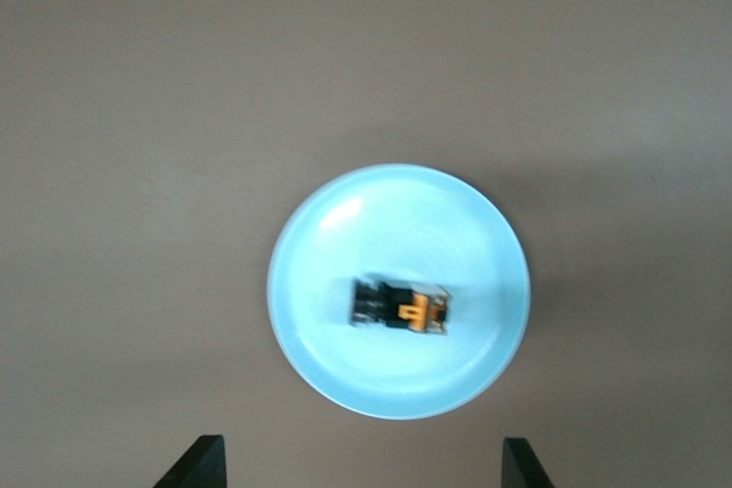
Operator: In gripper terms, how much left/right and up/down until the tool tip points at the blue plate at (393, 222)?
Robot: 1.0 cm right / 9.2 cm up
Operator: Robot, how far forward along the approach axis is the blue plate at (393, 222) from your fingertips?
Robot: about 18.5 cm
